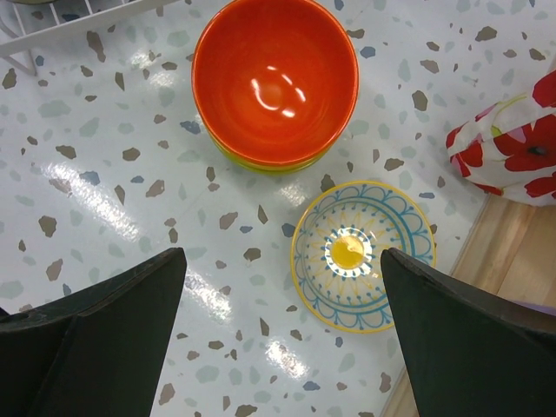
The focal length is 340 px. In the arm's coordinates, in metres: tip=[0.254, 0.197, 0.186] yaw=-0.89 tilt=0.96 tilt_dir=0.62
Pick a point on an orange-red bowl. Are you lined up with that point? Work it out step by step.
Orange-red bowl: pixel (274, 76)
Where the gripper would land if lowered straight down: (267, 247)
Gap right in the image ~ 0.002 m
Gap up in the image ~ 0.127 m
Image right, in the arm's axes = (cos(yaw), sin(yaw)) = (cos(-0.89), sin(-0.89)) = (0.629, -0.777)
Image up, in the arm's axes = (-sin(yaw), cos(yaw)) = (0.777, 0.629)
Move = gap right * image right + gap up * image up = 0.002 * (0.629, -0.777) + 0.127 * (0.777, 0.629) = (0.100, 0.078) m
New position = tip + move = (0.254, 0.197) + (0.100, 0.078) = (0.354, 0.275) m
Length of the move = sqrt(0.100**2 + 0.078**2) = 0.127 m
Lined up (within 0.02 m)? 0.127 >= 0.02, so no
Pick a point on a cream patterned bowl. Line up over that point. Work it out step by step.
Cream patterned bowl: pixel (360, 219)
Where the gripper would land if lowered straight down: (267, 247)
Gap right in the image ~ 0.086 m
Gap up in the image ~ 0.025 m
Image right, in the arm's axes = (cos(yaw), sin(yaw)) = (cos(-0.89), sin(-0.89)) = (0.629, -0.777)
Image up, in the arm's axes = (-sin(yaw), cos(yaw)) = (0.777, 0.629)
Move = gap right * image right + gap up * image up = 0.086 * (0.629, -0.777) + 0.025 * (0.777, 0.629) = (0.074, -0.051) m
New position = tip + move = (0.254, 0.197) + (0.074, -0.051) = (0.328, 0.146) m
Length of the move = sqrt(0.074**2 + (-0.051)**2) = 0.090 m
Already lined up (within 0.02 m)? 0.090 >= 0.02, so no
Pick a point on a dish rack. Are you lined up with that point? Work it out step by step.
Dish rack: pixel (23, 23)
Where the gripper would land if lowered straight down: (267, 247)
Gap right in the image ~ -0.222 m
Gap up in the image ~ 0.202 m
Image right, in the arm's axes = (cos(yaw), sin(yaw)) = (cos(-0.89), sin(-0.89)) = (0.629, -0.777)
Image up, in the arm's axes = (-sin(yaw), cos(yaw)) = (0.777, 0.629)
Move = gap right * image right + gap up * image up = -0.222 * (0.629, -0.777) + 0.202 * (0.777, 0.629) = (0.017, 0.300) m
New position = tip + move = (0.254, 0.197) + (0.017, 0.300) = (0.271, 0.497) m
Length of the move = sqrt(0.017**2 + 0.300**2) = 0.300 m
Lined up (within 0.02 m)? 0.300 >= 0.02, so no
